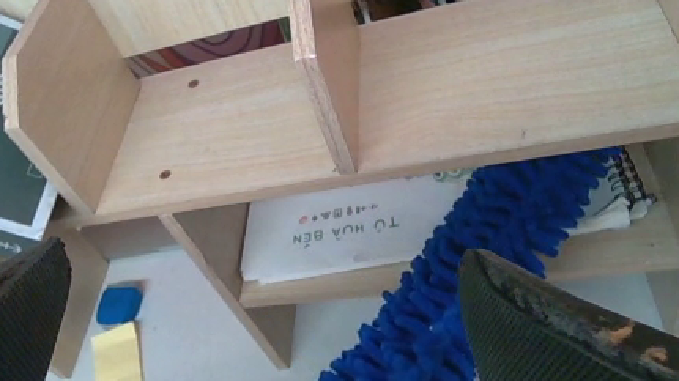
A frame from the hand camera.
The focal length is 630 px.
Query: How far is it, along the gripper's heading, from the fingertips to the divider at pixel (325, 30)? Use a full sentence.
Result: Only counting the approach direction, the divider at pixel (325, 30) is forward of the fingertip plane by 19.6 cm.
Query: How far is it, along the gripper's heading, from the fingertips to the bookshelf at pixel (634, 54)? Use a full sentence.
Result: Only counting the approach direction, the bookshelf at pixel (634, 54) is forward of the fingertip plane by 20.0 cm.
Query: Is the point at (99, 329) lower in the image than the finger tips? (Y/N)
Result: Y.
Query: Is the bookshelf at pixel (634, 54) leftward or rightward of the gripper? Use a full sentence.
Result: To bring the tool in line with the bookshelf at pixel (634, 54), nudge it right.
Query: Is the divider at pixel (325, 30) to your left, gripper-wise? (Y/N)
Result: N
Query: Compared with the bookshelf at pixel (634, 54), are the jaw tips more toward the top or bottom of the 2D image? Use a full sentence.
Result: The jaw tips are nearer the bottom of the 2D image than the bookshelf at pixel (634, 54).
